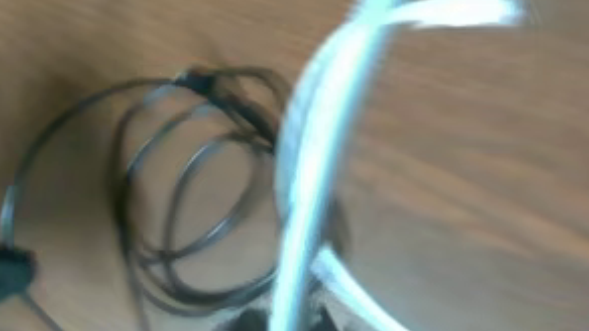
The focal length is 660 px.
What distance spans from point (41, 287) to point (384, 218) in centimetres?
26.4

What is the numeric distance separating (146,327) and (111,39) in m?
0.219

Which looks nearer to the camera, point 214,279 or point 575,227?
point 575,227

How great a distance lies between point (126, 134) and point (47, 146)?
7.3cm

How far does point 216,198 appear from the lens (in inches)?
17.71

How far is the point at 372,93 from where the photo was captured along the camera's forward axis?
0.423 meters

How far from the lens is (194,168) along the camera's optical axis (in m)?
0.459

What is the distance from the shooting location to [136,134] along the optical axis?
1.574 feet

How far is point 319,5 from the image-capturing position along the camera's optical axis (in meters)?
0.445

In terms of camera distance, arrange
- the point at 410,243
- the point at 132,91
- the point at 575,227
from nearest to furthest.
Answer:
the point at 575,227 < the point at 410,243 < the point at 132,91

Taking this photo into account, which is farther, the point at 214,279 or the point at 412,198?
the point at 214,279

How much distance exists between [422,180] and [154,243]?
0.191 metres

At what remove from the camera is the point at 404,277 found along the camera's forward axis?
0.400 m

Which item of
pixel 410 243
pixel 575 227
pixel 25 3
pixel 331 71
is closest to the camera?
pixel 575 227

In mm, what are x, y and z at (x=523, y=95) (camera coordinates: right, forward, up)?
(135, 392, 42)

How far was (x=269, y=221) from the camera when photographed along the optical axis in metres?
0.435

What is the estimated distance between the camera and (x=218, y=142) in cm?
45.6

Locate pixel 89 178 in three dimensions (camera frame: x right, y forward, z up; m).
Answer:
(-0.154, 0.488, -0.010)

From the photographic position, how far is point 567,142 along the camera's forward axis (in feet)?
1.248

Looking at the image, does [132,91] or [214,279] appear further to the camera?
[132,91]

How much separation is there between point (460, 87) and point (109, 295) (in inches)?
11.01

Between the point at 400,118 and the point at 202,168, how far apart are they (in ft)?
0.462

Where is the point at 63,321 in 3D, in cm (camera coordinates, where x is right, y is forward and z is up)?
(-16.9, 47.7, -11.4)
